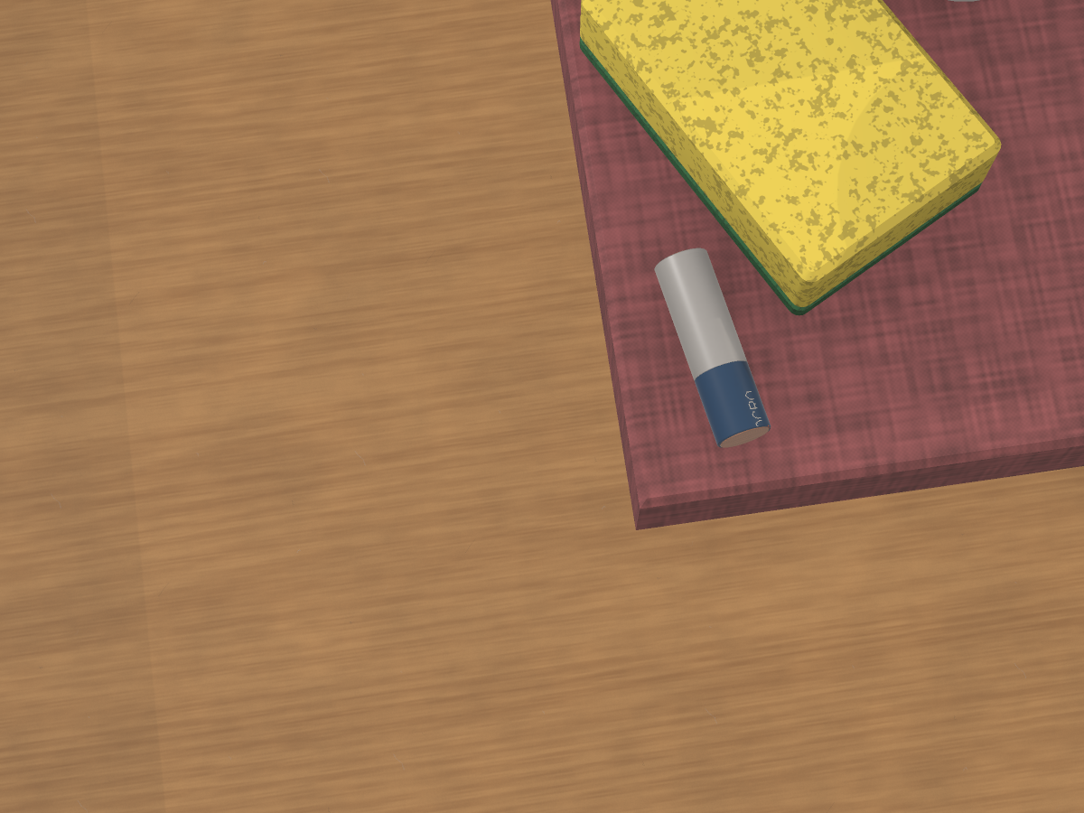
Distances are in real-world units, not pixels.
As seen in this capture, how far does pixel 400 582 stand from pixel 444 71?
0.361 m

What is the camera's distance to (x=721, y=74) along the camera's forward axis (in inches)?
21.50

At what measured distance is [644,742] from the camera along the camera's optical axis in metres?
1.376

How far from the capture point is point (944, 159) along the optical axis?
540 mm

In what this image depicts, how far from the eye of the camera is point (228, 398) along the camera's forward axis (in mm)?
1437

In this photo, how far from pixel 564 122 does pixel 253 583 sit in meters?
0.381

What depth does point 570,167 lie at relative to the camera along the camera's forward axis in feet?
4.858

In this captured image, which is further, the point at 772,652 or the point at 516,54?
the point at 516,54

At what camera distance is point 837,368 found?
1.826 feet

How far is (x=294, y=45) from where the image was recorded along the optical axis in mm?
1505

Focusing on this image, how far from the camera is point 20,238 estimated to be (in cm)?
146.8

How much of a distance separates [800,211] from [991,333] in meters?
0.064

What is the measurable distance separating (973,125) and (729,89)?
6.2 centimetres

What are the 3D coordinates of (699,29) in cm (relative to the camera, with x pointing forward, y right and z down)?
(54.9, 4.0, -9.6)

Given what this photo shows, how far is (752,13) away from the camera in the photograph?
550 millimetres

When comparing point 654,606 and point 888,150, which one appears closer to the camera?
point 888,150

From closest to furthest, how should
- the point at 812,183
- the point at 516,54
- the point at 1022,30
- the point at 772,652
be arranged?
the point at 812,183
the point at 1022,30
the point at 772,652
the point at 516,54

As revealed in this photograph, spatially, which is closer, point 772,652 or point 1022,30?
point 1022,30

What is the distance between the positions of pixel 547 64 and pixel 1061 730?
1.856ft

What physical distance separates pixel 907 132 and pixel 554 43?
98.4 cm

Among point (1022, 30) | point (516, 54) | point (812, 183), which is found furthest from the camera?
point (516, 54)

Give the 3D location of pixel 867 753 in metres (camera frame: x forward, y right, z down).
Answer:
(1.374, 0.207, 0.221)

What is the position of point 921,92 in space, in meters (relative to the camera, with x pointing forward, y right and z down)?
(0.545, 0.096, -0.079)
